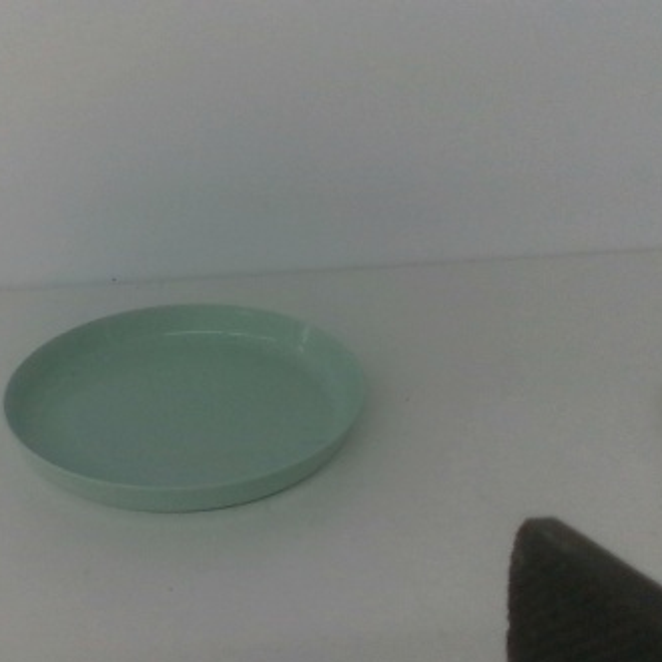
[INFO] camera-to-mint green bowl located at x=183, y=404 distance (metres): 0.483
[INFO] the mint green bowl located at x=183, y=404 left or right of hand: left
